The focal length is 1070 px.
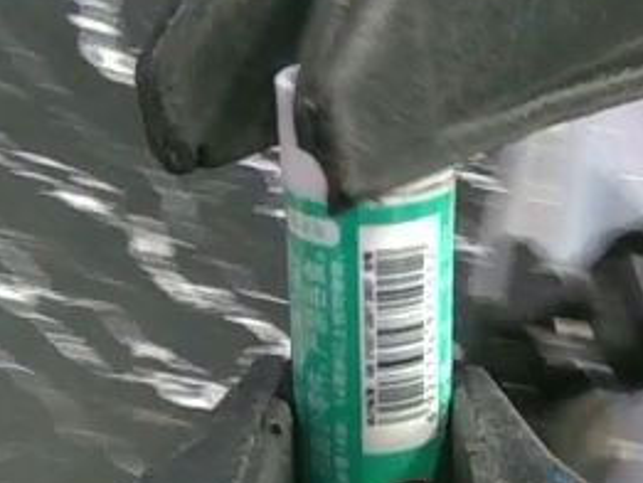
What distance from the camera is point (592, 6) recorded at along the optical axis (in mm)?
116

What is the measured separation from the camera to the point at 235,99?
0.12 m

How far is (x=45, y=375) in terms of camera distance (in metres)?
0.46

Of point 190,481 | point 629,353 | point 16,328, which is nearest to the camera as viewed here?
point 190,481

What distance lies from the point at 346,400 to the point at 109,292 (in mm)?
394

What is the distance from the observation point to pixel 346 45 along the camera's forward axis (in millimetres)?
97

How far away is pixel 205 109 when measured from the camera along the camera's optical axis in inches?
4.60

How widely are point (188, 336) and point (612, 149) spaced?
49.9 cm

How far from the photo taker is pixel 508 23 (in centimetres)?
10.7

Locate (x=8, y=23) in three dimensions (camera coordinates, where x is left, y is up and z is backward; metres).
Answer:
(0.153, 0.107, -0.536)

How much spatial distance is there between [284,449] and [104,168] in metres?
0.43

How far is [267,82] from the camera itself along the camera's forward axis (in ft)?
0.40

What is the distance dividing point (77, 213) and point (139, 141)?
6.2 cm

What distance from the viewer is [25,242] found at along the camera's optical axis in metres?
0.49

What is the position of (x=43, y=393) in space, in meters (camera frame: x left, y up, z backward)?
(0.116, -0.064, -0.457)

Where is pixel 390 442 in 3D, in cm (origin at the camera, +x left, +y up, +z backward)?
(-0.8, -2.3, -12.4)

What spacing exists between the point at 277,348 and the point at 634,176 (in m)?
0.47

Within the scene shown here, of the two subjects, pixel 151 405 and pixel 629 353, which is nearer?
pixel 151 405

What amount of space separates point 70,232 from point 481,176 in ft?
1.10

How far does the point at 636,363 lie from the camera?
0.58m

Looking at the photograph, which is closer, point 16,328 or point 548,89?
point 548,89

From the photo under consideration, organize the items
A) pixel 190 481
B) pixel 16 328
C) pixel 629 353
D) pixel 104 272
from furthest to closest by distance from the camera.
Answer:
pixel 629 353 → pixel 104 272 → pixel 16 328 → pixel 190 481
